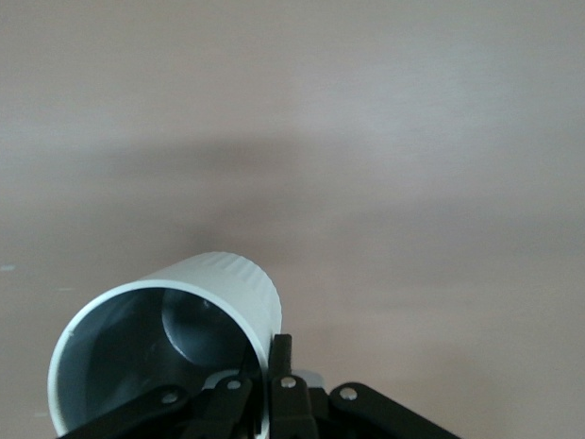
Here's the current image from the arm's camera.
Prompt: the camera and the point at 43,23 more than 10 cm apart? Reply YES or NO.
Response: YES

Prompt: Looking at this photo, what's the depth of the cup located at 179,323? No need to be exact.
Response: Estimated at 22 cm.

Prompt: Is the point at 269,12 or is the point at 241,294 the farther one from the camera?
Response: Probably the point at 269,12.

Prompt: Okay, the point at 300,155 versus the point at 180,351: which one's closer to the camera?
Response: The point at 180,351 is nearer the lens.

